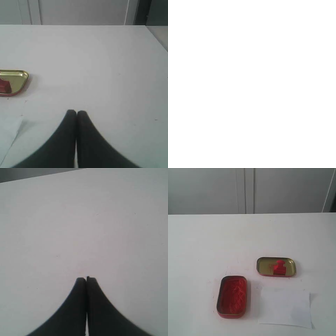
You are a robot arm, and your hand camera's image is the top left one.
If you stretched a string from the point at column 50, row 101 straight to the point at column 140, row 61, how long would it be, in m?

0.27 m

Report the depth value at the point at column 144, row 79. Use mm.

416 mm

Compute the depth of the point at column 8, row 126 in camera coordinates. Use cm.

31 cm

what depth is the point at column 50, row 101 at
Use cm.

36 cm

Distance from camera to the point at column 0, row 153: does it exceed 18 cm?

yes

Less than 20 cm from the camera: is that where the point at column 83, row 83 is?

no

